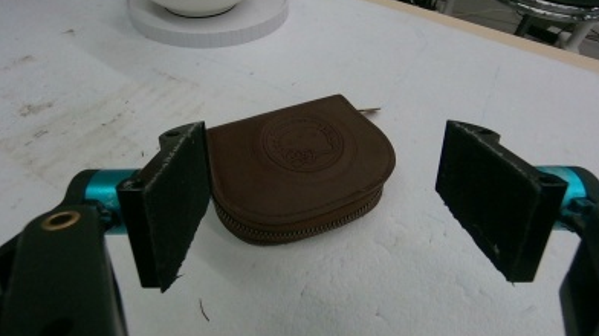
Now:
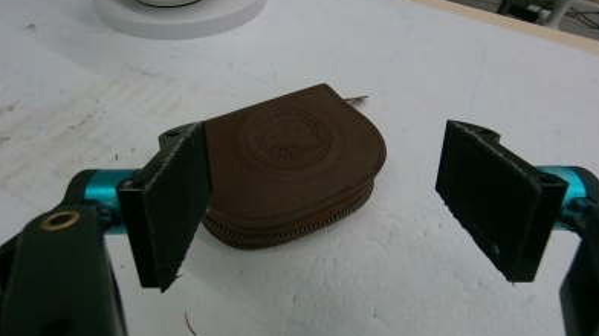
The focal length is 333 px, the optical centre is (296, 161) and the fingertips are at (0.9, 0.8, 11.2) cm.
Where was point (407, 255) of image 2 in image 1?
[411, 260]
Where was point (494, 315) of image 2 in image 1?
[493, 321]
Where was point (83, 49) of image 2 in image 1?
[116, 54]
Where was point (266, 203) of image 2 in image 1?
[280, 202]
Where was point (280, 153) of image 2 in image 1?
[295, 157]
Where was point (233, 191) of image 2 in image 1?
[249, 189]
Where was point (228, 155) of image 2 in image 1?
[246, 156]
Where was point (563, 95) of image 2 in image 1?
[573, 115]
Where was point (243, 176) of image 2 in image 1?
[259, 176]
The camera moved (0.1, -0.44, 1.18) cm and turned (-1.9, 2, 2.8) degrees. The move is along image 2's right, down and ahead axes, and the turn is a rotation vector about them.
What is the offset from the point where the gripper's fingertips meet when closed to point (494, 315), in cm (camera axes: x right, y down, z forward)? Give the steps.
Same point in image 1: (493, 321)
Lens distortion: small
Corrected for the turn = (493, 321) rotated by (1.9, -2, -2.8) degrees = (482, 295)
Parallax in y = 295 - 315 = -20 px
Pixels from centre = 295 - 161 = 134 px
Depth = (focal length × move down - pixels from centre × move ahead) / parallax = (333 × (-0.44) - 134 × 1.18) / (-20) = (-146.52 - 158.12) / (-20) = -304.64 / (-20) = 15.2 cm
Right of the camera = (x - centre x) × depth / focal length = (494 - 296) × 15.2 / 333 = 9.0 cm
Down from the camera = (y - centre y) × depth / focal length = (315 - 161) × 15.2 / 333 = 7.0 cm
From the fingertips = (right, down, depth) - fingertips = (9.0, 7.0, 15.2) - (0.9, 0.8, 11.2) = (8.1, 6.2, 4.0) cm
Between the fingers? no
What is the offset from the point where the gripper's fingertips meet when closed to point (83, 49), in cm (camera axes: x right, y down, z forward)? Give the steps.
Same point in image 1: (116, 54)
Lens distortion: small
Corrected for the turn = (116, 54) rotated by (1.9, -2, -2.8) degrees = (93, 49)
Parallax in x = 93 - 83 = 10 px
Pixels from centre = 93 - 296 = -203 px
Depth = (focal length × move right - pixels from centre × move ahead) / parallax = (333 × 0.1 - (-203) × 1.18) / 10 = (33.3 - (-239.54)) / 10 = 272.84 / 10 = 27.3 cm
Right of the camera ≈ -17.7 cm
Down from the camera ≈ -9.3 cm
From the fingertips = (right, down, depth) - fingertips = (-17.7, -9.3, 27.3) - (0.9, 0.8, 11.2) = (-18.6, -10.1, 16.1) cm
Between the fingers? no
